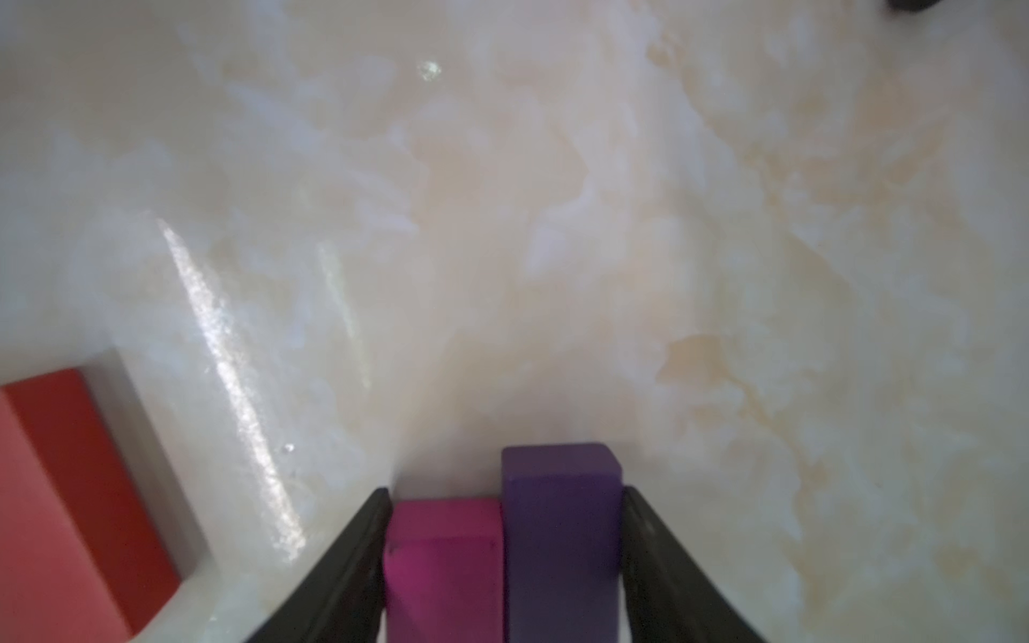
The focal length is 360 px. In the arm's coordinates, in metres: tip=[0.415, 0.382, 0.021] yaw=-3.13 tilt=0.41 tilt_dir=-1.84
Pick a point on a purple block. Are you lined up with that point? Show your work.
Purple block: pixel (559, 528)
Where the gripper would land: (504, 513)
Error right in the picture ≈ 0.012 m
Error up in the picture ≈ 0.002 m
Picture right, in the arm's axes = (cos(yaw), sin(yaw)) = (cos(-3.13), sin(-3.13)) = (-1.000, -0.012)
Picture up, in the arm's axes = (-sin(yaw), cos(yaw)) = (0.012, -1.000)
Move = error right × picture right + error up × picture up = 0.012 × (-1.000, -0.012) + 0.002 × (0.012, -1.000) = (-0.012, -0.002) m
New position = tip + move = (0.415, 0.382) + (-0.012, -0.002) = (0.403, 0.380) m
Length of the move = √((-0.012)² + (-0.002)²) = 0.012 m
Lined up (within 0.02 m)? 0.012 < 0.02, so yes
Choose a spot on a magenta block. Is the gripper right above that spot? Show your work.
Magenta block: pixel (442, 556)
Where the gripper would land: (504, 513)
Error right in the picture ≈ -0.016 m
Error up in the picture ≈ -0.002 m
Picture right, in the arm's axes = (cos(yaw), sin(yaw)) = (cos(-3.13), sin(-3.13)) = (-1.000, -0.012)
Picture up, in the arm's axes = (-sin(yaw), cos(yaw)) = (0.012, -1.000)
Move = error right × picture right + error up × picture up = -0.016 × (-1.000, -0.012) + (-0.002) × (0.012, -1.000) = (0.016, 0.002) m
New position = tip + move = (0.415, 0.382) + (0.016, 0.002) = (0.431, 0.384) m
Length of the move = √(0.016² + 0.002²) = 0.016 m
Lined up (within 0.02 m)? 0.016 < 0.02, so yes
